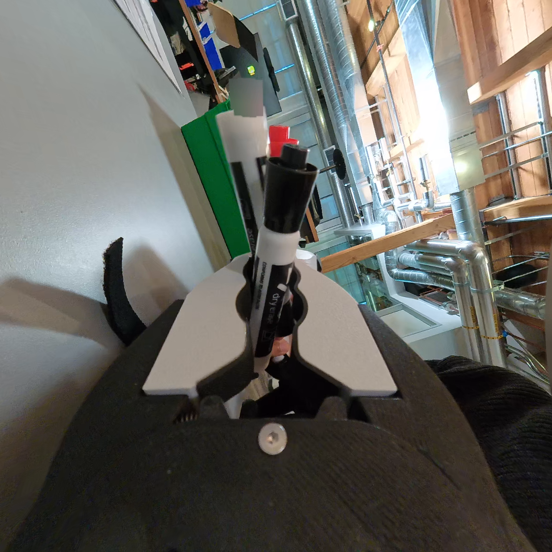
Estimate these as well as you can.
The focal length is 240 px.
Query: Say how far the black fabric strap seen at (117,285) is from the white table seen at (70,147).
Result: Straight line: 0.3 feet.
Query: Need depth of the white table seen at (70,147) from the camera.
Result: Around 0.5 feet.
Query: What's the depth of the black fabric strap seen at (117,285) in this frame?
Result: Somewhere near 0.4 feet.
Query: Say which is nearer to the lens: the spot at pixel (41,106) or the spot at pixel (371,185).
Result: The spot at pixel (41,106), by the look of it.
